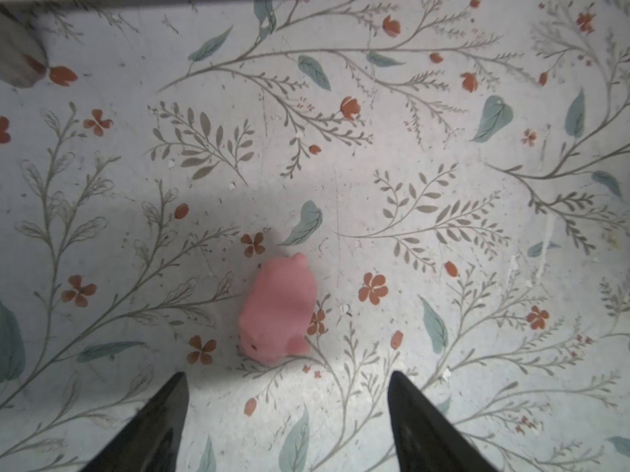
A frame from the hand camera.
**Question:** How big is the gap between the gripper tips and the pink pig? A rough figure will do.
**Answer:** The pink pig is located 3 centimeters from the end effector's fingertips.

